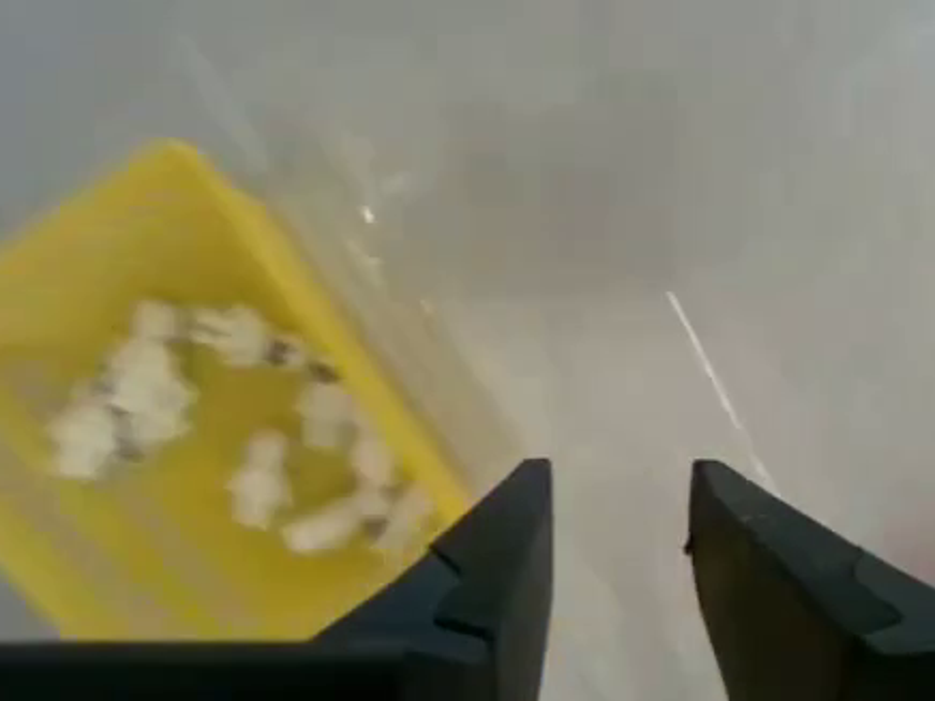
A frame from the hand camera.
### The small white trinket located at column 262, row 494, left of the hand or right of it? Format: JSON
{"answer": "left"}

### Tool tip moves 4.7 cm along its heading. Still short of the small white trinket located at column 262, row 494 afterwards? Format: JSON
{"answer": true}

